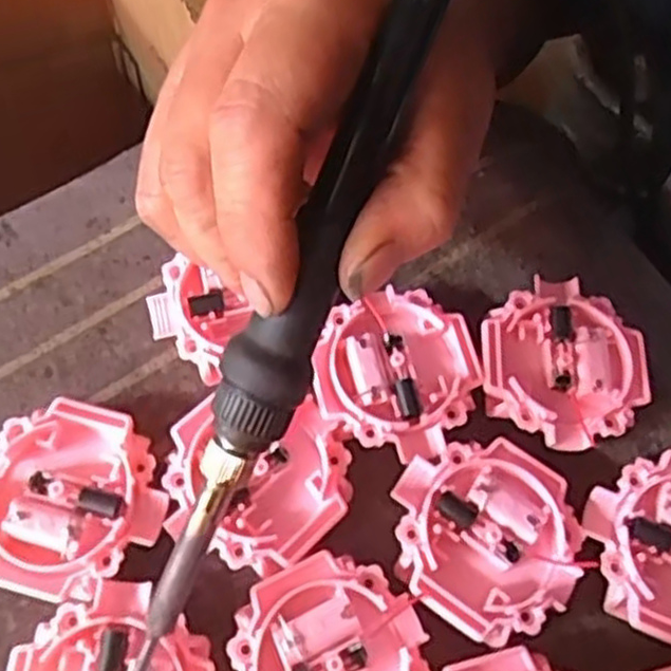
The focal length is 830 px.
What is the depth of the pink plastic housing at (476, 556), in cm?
24.2
